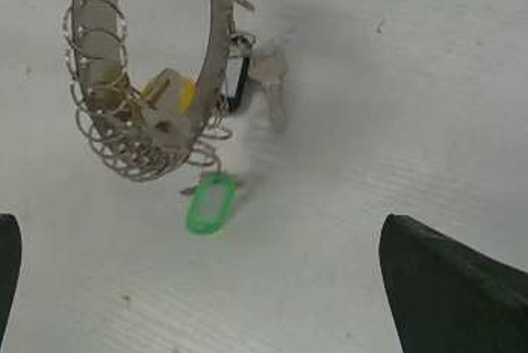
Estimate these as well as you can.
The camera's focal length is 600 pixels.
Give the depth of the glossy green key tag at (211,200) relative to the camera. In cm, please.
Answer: Around 36.1 centimetres.
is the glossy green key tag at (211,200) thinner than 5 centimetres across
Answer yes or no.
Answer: Yes.
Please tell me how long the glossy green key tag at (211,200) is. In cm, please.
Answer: Around 3.8 centimetres.
